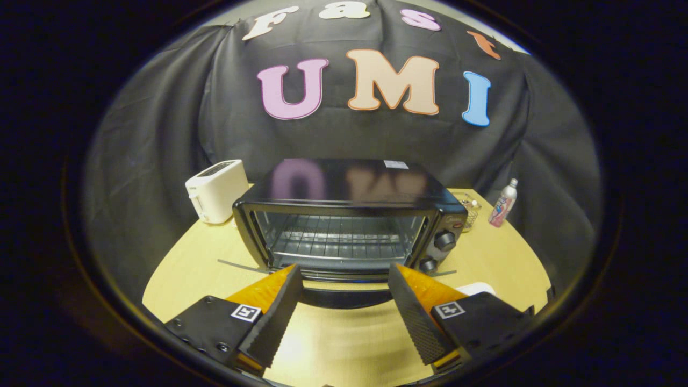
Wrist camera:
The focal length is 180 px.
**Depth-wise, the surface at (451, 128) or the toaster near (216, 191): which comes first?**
toaster near (216, 191)

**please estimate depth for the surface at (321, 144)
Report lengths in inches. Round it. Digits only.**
25

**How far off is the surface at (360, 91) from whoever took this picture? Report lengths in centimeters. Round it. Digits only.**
51

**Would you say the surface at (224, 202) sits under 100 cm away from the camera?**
Yes.

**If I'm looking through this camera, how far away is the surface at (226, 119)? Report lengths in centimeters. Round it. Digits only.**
55

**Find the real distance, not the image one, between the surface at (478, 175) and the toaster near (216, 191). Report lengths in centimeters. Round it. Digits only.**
106

